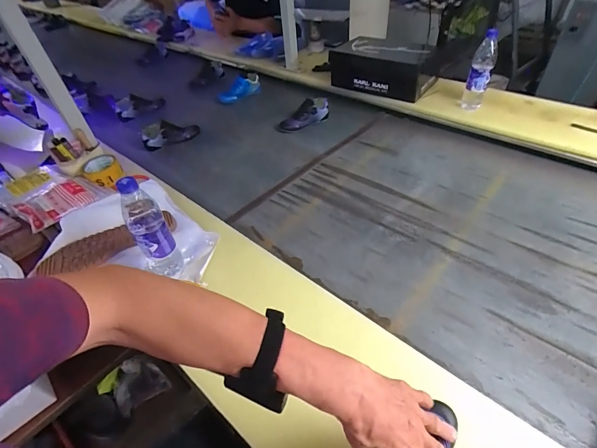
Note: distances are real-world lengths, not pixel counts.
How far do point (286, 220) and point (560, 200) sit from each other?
69.2 centimetres

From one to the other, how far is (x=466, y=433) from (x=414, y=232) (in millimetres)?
443

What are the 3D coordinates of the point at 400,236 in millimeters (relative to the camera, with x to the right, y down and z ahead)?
(242, 30, 796)

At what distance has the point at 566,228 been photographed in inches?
31.12

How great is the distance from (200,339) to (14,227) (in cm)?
81.5

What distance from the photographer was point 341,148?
3.490 ft

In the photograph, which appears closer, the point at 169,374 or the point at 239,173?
the point at 239,173

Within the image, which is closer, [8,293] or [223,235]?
[8,293]

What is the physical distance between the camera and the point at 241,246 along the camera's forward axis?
70.7 centimetres

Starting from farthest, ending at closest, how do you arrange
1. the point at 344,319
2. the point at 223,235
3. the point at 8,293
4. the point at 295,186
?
the point at 295,186 → the point at 223,235 → the point at 344,319 → the point at 8,293

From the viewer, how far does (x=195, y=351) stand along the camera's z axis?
0.306 m

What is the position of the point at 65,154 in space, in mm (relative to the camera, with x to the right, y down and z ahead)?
(-609, -181, 875)

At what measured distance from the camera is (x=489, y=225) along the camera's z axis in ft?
2.640

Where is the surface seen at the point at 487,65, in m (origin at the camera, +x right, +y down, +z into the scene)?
(0.608, -0.511, 1.079)

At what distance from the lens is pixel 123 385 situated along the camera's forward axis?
1.069 m

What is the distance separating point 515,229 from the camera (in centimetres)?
79.3

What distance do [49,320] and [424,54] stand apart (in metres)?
1.676

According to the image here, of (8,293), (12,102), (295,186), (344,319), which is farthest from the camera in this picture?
(12,102)

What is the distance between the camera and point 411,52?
1.448m

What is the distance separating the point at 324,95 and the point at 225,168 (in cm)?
49.5

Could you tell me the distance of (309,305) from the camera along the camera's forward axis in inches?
24.39

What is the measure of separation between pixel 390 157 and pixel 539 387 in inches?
27.16

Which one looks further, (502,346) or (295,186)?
(295,186)
